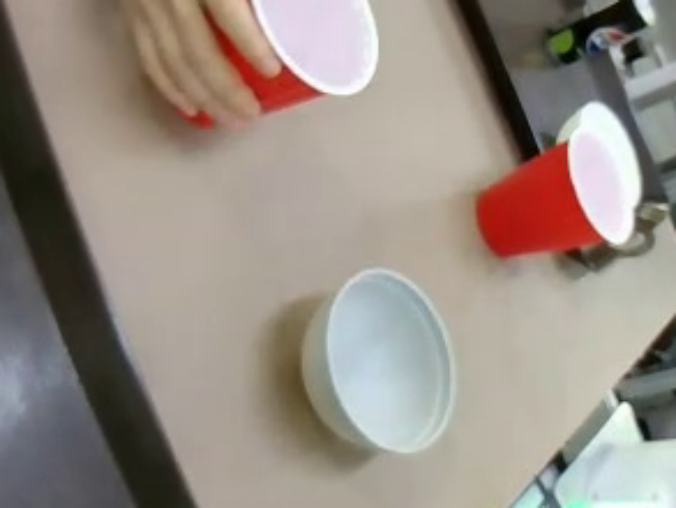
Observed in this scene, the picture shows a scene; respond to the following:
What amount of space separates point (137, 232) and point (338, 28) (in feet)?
0.54

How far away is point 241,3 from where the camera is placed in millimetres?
414

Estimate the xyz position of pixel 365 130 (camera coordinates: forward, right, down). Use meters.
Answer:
(0.663, 0.022, -0.099)

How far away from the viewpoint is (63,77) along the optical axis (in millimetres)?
452

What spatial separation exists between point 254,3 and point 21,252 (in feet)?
0.57

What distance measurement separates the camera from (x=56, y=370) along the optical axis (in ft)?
1.32

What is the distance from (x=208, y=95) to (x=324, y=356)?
166mm

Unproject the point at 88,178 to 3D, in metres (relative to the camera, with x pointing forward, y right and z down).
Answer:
(0.451, -0.139, -0.042)

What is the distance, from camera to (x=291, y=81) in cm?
43.7

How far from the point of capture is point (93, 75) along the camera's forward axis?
1.546ft

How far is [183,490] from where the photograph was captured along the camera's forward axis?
1.340 ft

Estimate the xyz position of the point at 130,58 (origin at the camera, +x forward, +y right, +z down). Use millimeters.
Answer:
(498, -129, -120)

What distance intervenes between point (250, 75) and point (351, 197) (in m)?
0.20

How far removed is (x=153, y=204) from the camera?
487 millimetres

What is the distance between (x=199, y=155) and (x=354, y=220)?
0.15 meters

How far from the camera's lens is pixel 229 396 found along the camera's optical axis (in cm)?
49.7

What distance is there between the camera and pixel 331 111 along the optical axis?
636mm

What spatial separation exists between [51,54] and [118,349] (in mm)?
175
